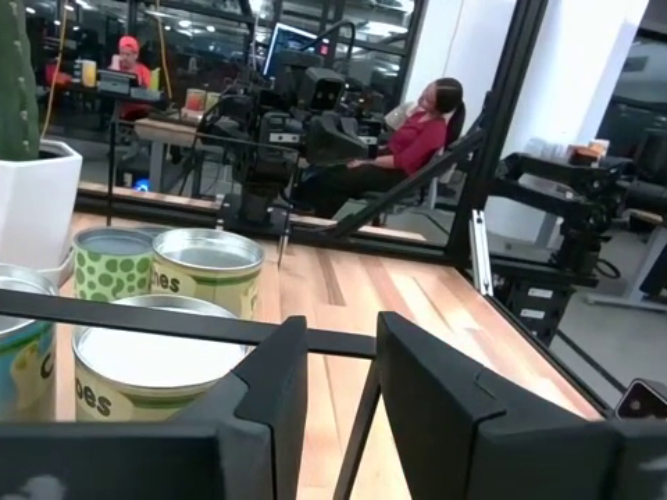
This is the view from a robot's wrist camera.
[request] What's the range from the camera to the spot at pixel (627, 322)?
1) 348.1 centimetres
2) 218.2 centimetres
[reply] 1)
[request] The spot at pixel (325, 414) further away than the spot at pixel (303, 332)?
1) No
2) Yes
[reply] 2)
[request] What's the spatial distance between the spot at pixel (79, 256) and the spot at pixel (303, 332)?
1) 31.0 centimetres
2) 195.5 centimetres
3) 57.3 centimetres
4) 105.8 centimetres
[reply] 1)
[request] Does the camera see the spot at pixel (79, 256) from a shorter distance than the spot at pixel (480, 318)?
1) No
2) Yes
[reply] 2)
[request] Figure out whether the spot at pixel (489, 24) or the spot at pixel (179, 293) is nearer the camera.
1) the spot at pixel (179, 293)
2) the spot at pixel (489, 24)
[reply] 1)
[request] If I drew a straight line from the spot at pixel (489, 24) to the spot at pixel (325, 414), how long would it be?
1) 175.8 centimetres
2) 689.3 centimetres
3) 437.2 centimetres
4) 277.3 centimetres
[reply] 3)
